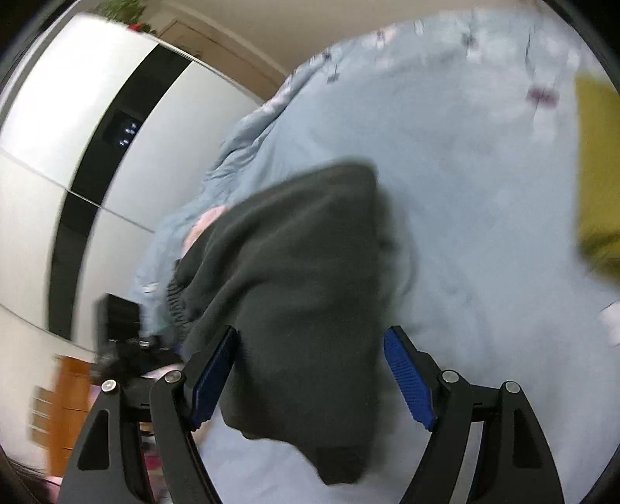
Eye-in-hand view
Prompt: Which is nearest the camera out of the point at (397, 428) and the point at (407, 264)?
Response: The point at (397, 428).

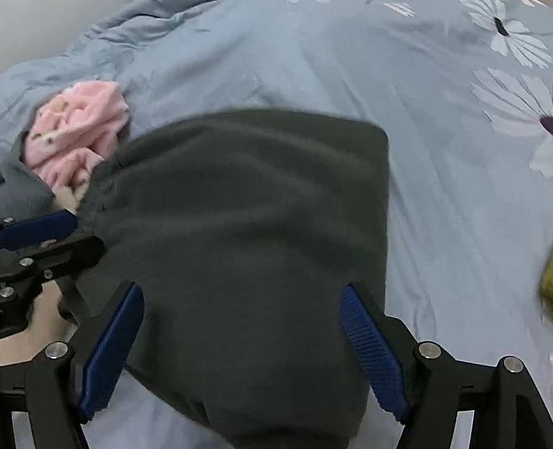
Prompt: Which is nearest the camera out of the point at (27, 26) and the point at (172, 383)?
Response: The point at (172, 383).

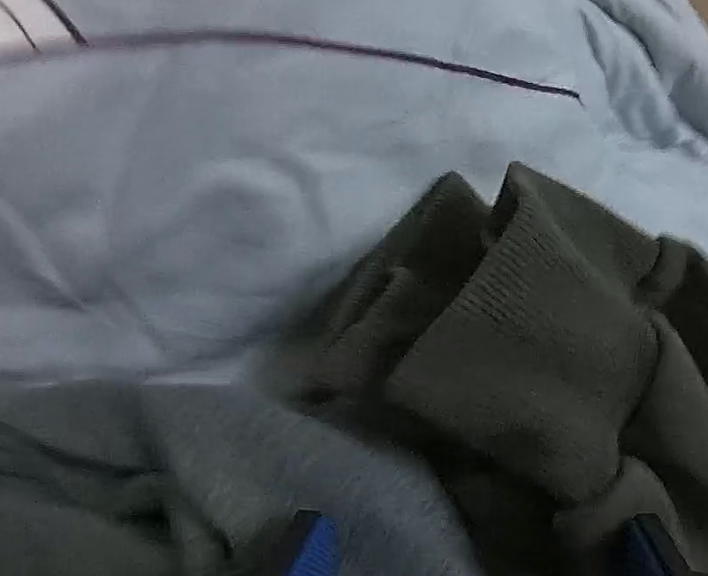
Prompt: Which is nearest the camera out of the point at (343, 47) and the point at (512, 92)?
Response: The point at (343, 47).

